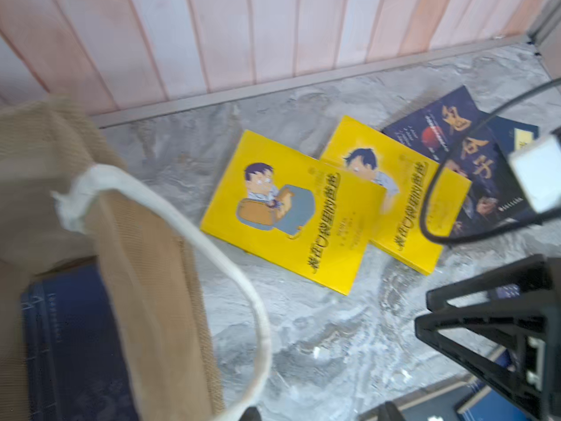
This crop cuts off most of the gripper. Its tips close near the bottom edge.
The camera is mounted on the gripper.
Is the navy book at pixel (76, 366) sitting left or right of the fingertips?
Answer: The answer is left.
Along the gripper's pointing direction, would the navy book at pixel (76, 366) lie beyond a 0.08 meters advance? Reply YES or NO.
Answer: YES
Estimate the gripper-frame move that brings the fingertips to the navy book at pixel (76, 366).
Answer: You'd move 0.241 meters to the left, 0.145 meters down and 0.152 meters forward.
